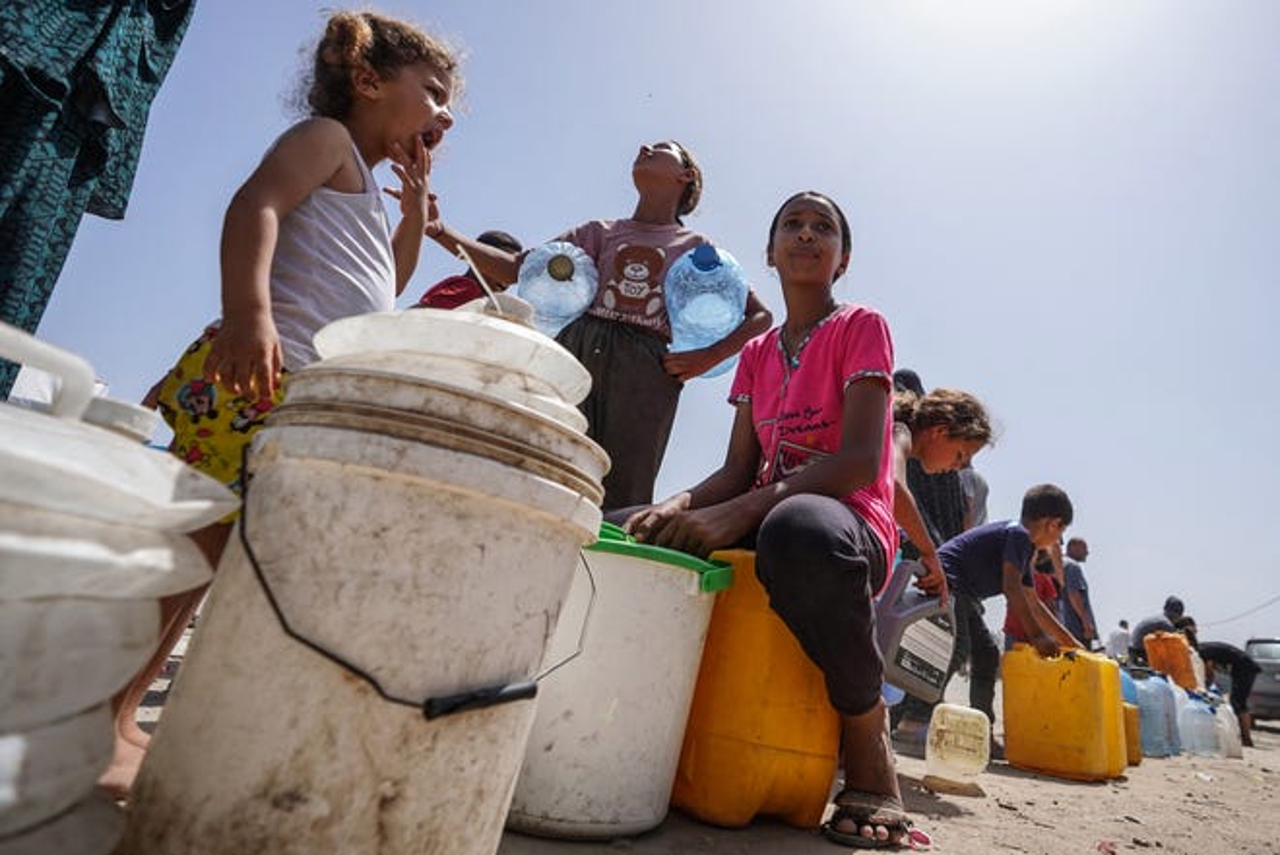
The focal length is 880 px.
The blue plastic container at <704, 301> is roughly 7.2 inches across.
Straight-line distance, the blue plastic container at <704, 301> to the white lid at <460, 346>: 51.7 inches.
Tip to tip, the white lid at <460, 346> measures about 9.3 inches.
